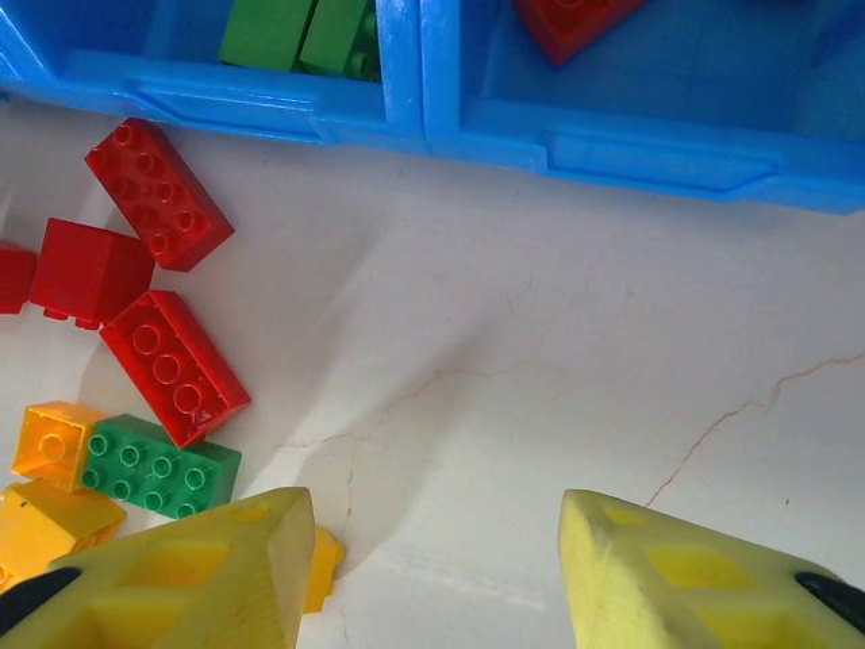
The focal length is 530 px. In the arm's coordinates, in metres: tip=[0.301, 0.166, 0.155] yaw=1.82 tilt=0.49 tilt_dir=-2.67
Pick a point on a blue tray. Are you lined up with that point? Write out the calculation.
Blue tray: at (649, 154)
Where the gripper would land: (474, 403)
Error right in the image ~ 0.060 m
Error up in the image ~ 0.090 m
Image right, in the arm's axes = (cos(yaw), sin(yaw)) = (cos(1.82), sin(1.82)) = (-0.247, 0.969)
Image up, in the arm's axes = (-sin(yaw), cos(yaw)) = (-0.969, -0.247)
Move = error right * image right + error up * image up = 0.060 * (-0.247, 0.969) + 0.090 * (-0.969, -0.247) = (-0.102, 0.036) m
Target = tip + move = (0.301, 0.166) + (-0.102, 0.036) = (0.199, 0.202) m
Length of the move = sqrt((-0.102)**2 + 0.036**2) = 0.108 m
Lined up (within 0.02 m)? 0.108 >= 0.02, so no
